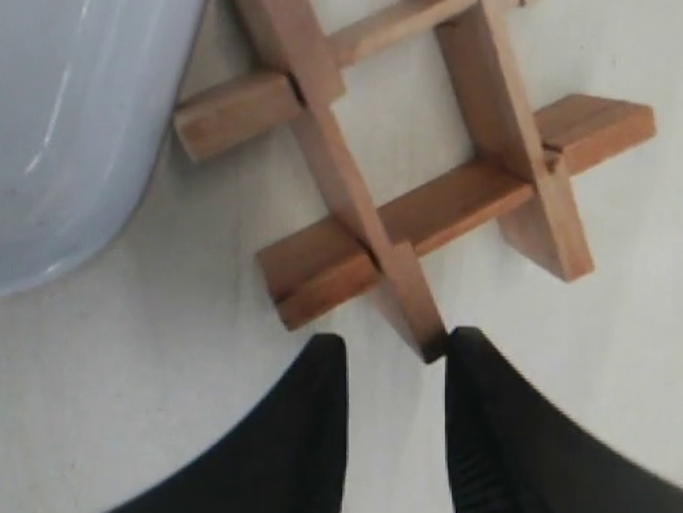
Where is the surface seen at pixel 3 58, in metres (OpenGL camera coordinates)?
(-0.054, 0.032, -0.110)

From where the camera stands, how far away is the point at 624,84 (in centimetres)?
14.2

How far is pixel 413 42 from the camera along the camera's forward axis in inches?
5.01

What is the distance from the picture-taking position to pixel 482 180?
0.421ft

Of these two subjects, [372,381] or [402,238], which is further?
[372,381]

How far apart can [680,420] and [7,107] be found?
17.6 centimetres

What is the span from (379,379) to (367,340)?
0.034ft

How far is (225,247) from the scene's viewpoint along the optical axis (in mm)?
132

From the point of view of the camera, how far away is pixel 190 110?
108 mm

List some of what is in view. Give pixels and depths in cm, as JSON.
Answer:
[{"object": "white tray", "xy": [34, 130], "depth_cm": 11.6}, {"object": "wooden lattice puzzle", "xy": [406, 130], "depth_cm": 13.3}]

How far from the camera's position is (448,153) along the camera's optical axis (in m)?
0.137

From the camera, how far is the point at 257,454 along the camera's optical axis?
0.078 m

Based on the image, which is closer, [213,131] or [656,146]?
[213,131]

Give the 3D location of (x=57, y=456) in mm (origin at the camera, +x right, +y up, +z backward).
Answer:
(-56, -39, -138)

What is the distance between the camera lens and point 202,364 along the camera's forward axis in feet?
0.455

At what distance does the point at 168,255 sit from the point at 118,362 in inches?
0.93

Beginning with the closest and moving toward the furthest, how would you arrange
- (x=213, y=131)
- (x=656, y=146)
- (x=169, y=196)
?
(x=213, y=131), (x=169, y=196), (x=656, y=146)
